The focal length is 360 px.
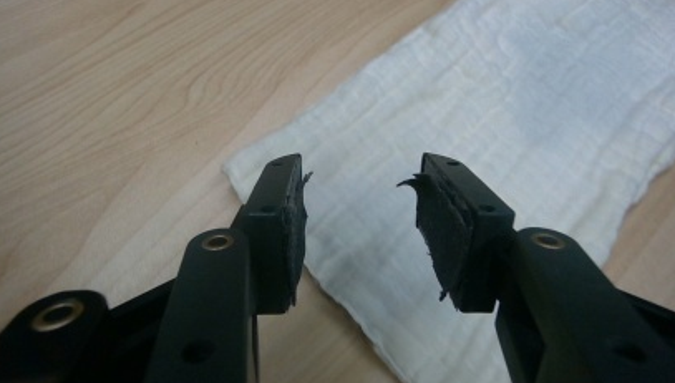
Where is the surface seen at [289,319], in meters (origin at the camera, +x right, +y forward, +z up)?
(-0.018, 0.137, -0.049)

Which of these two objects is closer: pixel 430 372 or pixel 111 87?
pixel 430 372

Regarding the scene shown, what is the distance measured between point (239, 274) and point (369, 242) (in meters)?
0.093

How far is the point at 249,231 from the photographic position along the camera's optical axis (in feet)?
0.254

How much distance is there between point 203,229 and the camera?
0.150 m

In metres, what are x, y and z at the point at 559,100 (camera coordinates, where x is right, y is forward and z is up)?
(0.119, 0.191, 0.049)

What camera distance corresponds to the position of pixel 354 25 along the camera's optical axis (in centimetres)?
20.8

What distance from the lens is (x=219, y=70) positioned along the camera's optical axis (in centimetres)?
18.7

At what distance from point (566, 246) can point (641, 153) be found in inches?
6.13

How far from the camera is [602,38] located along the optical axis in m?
0.215

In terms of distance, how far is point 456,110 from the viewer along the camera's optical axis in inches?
7.25

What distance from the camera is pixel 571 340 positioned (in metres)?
0.051

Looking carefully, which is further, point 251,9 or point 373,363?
point 251,9

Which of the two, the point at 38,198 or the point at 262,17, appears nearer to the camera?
the point at 38,198

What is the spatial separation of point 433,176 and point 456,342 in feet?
0.243

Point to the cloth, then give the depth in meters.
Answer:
[483, 140], 0.177 meters

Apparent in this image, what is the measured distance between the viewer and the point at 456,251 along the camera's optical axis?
0.272 feet

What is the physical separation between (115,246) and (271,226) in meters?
0.103
